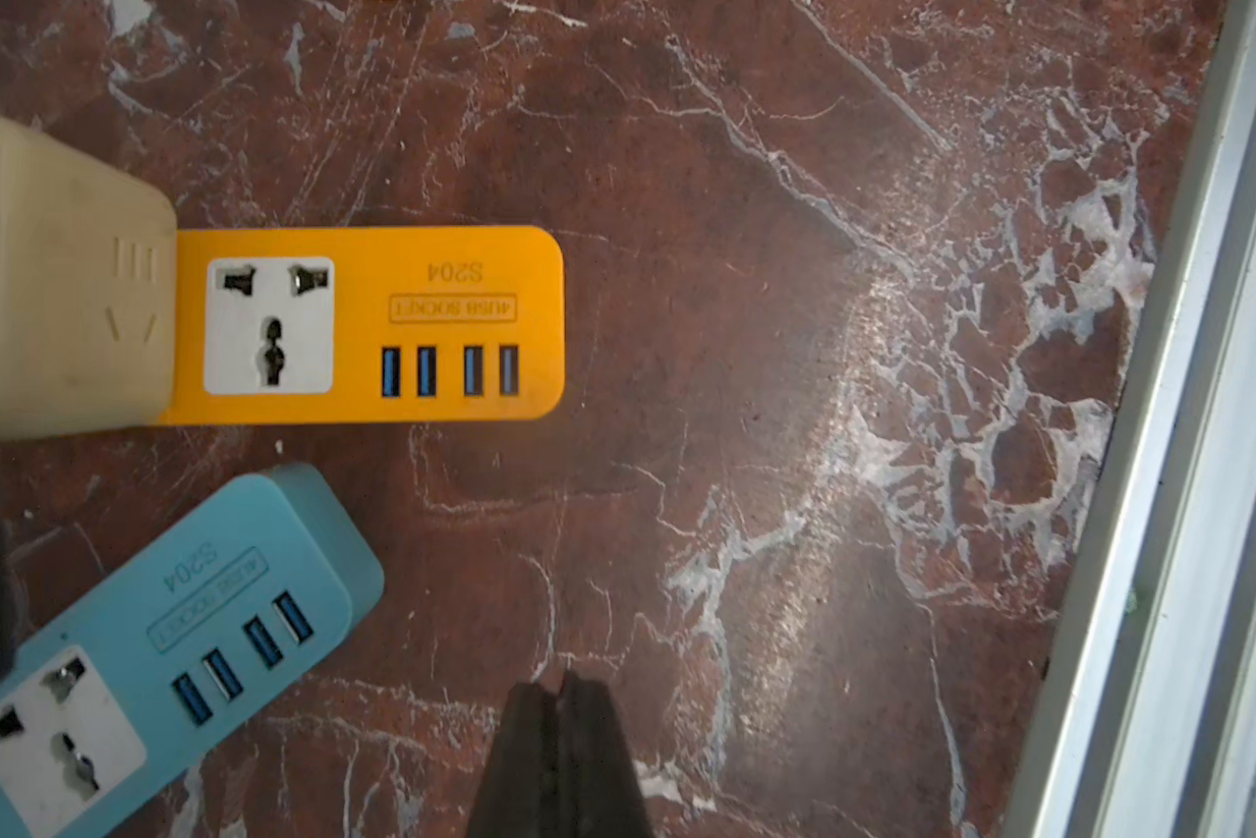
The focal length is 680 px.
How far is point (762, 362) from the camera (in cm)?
21.3
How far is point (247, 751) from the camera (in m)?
0.201
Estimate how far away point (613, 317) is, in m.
0.214
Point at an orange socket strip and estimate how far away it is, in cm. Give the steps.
Position in the image: (331, 323)
Edges: (359, 228), (361, 421)
Size in pixels = √((361 − 359)² + (421 − 228)²) = 193 px
Real size ≈ 4.9 cm
Depth = focal length × real size / size in pixels = 680 × 4.9 / 193 = 17.3 cm
